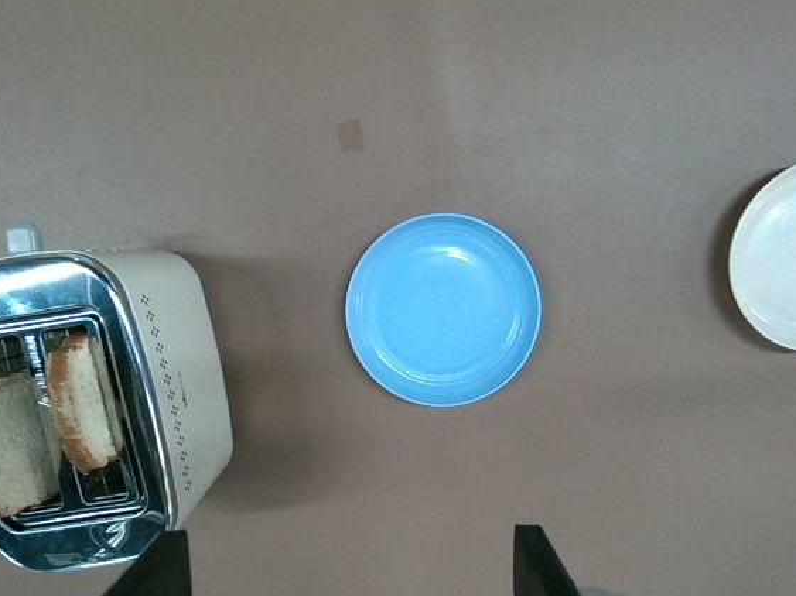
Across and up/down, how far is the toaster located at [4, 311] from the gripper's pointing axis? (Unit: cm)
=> Move 27.4 centimeters to the left and 5.7 centimeters up.
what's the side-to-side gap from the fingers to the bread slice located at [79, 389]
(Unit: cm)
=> Looks like 20.7 centimeters to the left.
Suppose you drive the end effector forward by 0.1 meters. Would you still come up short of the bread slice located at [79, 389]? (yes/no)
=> yes
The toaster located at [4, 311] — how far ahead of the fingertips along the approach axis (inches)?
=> 9.5 inches or so.
